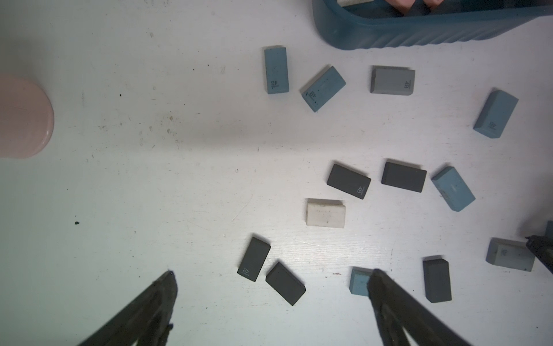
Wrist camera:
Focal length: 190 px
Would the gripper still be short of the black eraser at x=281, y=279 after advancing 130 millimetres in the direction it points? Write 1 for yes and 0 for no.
0
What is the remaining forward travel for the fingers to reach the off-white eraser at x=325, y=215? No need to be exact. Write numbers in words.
One hundred eighteen millimetres
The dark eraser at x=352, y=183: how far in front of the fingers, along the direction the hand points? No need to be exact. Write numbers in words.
One hundred thirty-two millimetres
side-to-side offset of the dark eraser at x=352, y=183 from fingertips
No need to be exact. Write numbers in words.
Right: ninety-one millimetres
